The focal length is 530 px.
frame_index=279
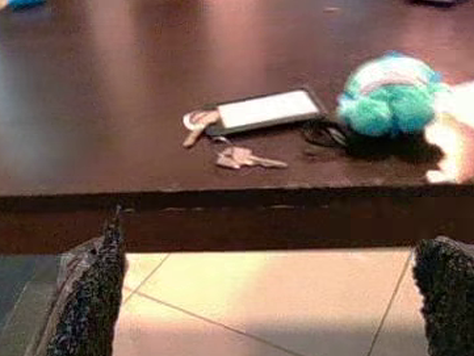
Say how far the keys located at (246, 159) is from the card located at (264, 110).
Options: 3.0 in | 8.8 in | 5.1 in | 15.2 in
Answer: 3.0 in
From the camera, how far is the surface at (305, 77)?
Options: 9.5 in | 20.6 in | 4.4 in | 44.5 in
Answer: 20.6 in
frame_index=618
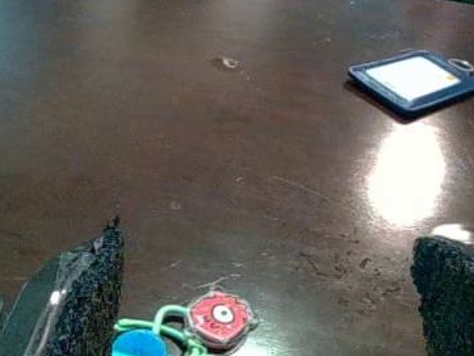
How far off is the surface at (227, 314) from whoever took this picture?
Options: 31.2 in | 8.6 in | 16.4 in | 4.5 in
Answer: 8.6 in
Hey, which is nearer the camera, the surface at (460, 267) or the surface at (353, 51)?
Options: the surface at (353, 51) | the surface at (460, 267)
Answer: the surface at (460, 267)
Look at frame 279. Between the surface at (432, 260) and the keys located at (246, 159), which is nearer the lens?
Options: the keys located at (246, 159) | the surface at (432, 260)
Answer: the surface at (432, 260)
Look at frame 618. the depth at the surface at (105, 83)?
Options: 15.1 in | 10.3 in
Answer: 15.1 in
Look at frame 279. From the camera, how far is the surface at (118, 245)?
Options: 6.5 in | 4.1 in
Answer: 4.1 in
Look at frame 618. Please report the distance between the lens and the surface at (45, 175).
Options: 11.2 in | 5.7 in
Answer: 11.2 in
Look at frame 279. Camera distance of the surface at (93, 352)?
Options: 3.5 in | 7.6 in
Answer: 3.5 in
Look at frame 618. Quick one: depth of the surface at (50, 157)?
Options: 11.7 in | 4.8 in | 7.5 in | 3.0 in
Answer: 11.7 in
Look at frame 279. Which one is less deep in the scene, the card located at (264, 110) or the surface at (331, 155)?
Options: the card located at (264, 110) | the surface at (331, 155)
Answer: the surface at (331, 155)
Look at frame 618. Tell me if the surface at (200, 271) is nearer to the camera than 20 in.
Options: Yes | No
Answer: Yes
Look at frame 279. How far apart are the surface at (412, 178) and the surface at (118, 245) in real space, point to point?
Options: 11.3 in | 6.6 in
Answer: 11.3 in
